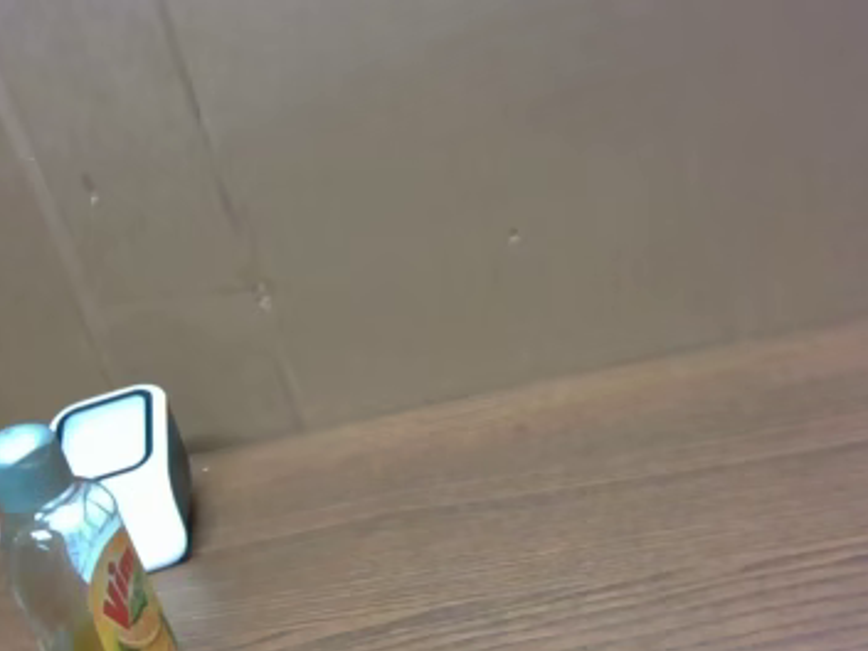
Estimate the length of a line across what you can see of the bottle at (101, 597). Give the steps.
True size ≈ 4.9 cm
Opposite edges: (33, 630), (144, 577)
Size in pixels = √((144 - 33)² + (630 - 577)²) = 123 px
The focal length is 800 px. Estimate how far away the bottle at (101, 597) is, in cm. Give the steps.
Distance from the camera = focal length · true size / size in pixels = 800 · 4.9 / 123 = 31.9 cm
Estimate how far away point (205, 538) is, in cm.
54.3
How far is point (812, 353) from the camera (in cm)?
53.9
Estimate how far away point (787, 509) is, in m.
0.400
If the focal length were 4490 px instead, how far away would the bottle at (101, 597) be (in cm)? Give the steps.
Distance from the camera = focal length · true size / size in pixels = 4490 · 4.9 / 123 = 178.9 cm
